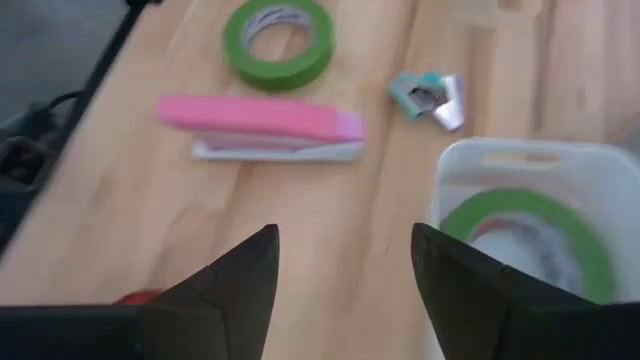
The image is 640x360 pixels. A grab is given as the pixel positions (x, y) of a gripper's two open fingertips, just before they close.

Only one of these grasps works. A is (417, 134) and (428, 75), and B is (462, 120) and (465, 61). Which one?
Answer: A

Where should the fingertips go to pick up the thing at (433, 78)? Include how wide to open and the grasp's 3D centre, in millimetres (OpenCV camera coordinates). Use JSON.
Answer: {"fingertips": [[406, 134], [418, 67]], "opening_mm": 83, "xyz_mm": [97, -84, 333]}

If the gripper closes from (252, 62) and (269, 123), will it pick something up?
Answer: No

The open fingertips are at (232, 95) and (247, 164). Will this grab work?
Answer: Yes

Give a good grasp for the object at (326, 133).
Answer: [[243, 170], [291, 93]]

